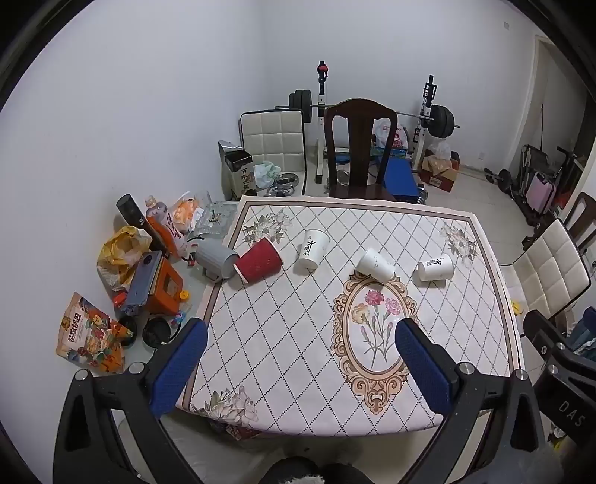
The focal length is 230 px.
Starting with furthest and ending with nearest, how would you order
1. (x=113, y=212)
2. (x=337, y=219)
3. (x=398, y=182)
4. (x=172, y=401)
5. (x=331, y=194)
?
(x=398, y=182) > (x=331, y=194) > (x=337, y=219) > (x=113, y=212) > (x=172, y=401)

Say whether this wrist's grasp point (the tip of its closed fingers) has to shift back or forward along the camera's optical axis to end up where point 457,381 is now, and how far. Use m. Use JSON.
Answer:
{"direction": "back", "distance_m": 0.071}

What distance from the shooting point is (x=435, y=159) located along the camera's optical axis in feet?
5.86

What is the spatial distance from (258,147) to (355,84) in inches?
50.06

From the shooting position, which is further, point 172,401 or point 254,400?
point 254,400

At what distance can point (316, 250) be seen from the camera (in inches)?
22.52

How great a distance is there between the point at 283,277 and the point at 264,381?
0.873 ft

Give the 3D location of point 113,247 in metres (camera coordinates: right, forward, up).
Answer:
(-0.475, 0.442, 0.013)

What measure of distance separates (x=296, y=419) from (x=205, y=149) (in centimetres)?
108.4

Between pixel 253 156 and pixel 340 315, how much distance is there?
1.22m

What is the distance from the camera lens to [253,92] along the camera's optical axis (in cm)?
138.6

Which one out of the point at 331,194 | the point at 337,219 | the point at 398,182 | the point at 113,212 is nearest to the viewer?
the point at 113,212

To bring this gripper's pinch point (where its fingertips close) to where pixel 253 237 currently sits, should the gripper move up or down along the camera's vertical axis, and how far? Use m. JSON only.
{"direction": "up", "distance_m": 0.078}

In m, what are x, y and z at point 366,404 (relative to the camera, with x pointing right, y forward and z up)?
(0.138, 0.381, -0.316)

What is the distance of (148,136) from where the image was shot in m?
0.56

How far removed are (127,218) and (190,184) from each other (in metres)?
0.42

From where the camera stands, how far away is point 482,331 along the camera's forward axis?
1.434 feet

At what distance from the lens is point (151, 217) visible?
1.687 feet

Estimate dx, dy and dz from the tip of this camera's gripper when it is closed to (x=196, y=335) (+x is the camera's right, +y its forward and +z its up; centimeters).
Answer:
(-4.8, -3.5, -0.5)

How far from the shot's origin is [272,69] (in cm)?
163.7

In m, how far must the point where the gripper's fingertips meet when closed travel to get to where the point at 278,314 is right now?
0.42

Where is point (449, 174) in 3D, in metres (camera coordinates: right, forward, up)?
(1.456, 1.786, 0.758)

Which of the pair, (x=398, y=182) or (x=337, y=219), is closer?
(x=337, y=219)

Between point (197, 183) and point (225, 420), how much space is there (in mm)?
906

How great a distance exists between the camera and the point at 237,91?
44.10 inches

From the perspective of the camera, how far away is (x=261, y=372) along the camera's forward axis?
440 mm

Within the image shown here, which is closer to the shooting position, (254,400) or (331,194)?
(254,400)
